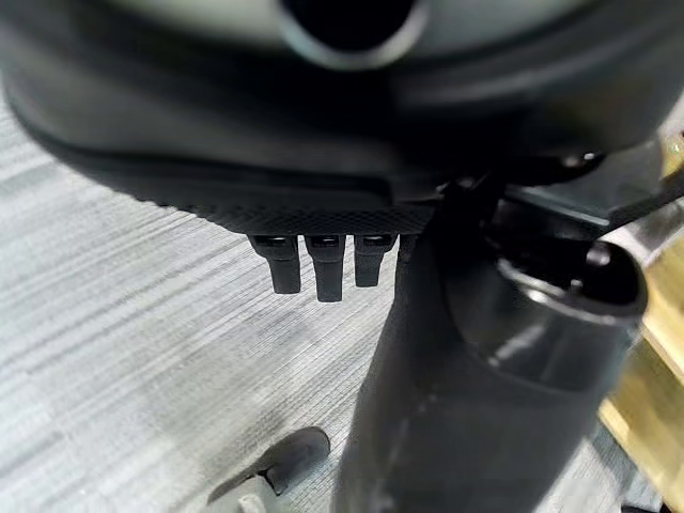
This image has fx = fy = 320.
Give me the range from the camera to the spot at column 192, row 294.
52.2 centimeters

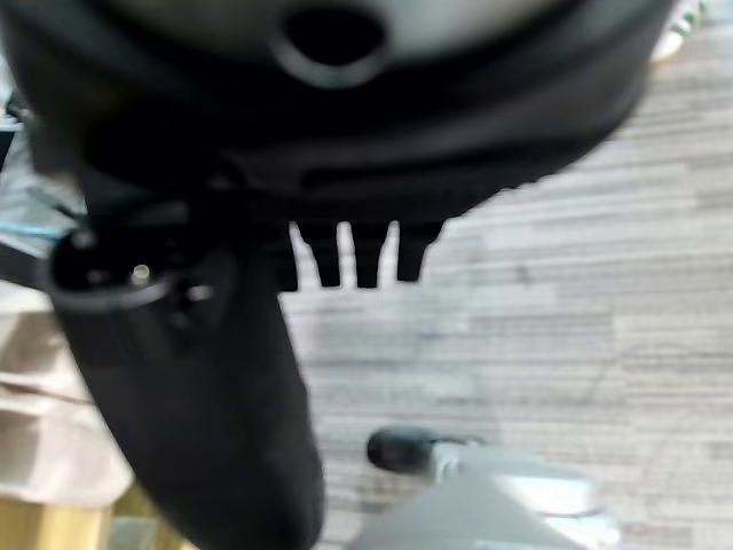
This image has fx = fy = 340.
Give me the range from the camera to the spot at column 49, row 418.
33.6 centimeters

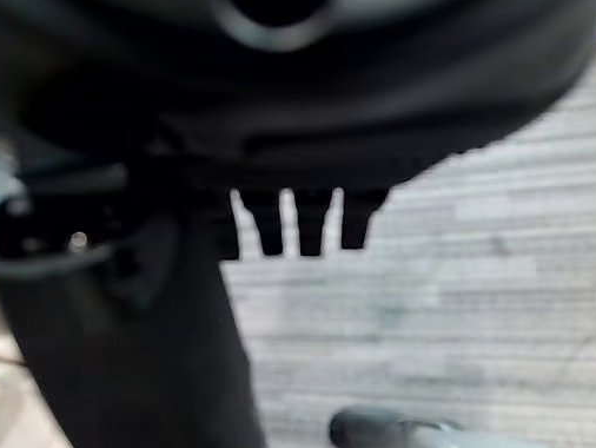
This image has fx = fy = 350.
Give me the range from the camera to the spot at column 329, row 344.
55.3 centimeters

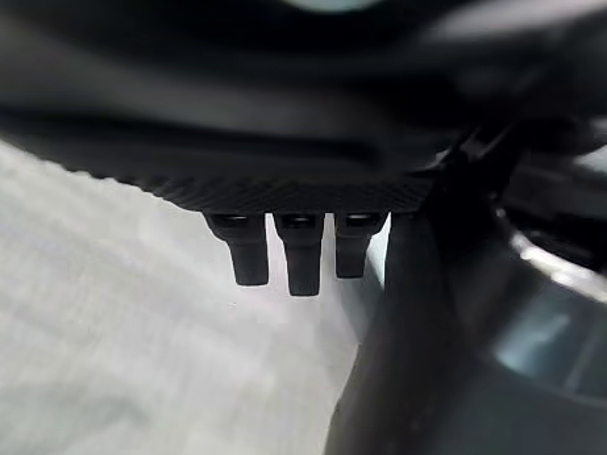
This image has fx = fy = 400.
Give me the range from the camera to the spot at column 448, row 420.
5.8 centimeters

